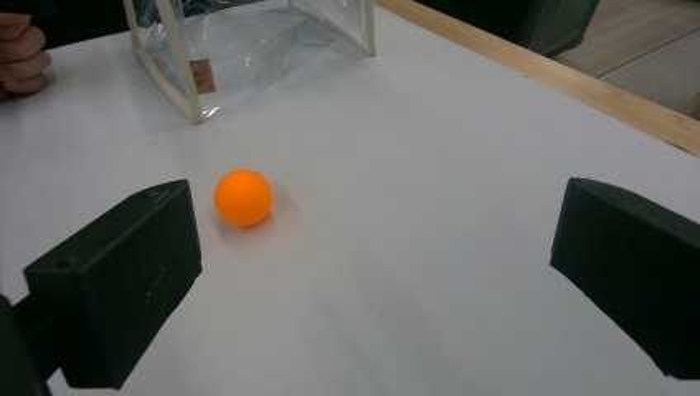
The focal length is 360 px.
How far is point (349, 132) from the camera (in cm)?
33.5
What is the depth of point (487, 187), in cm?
28.4
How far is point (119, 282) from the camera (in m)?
0.061
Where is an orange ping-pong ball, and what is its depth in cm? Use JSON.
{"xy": [243, 190], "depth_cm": 23.7}
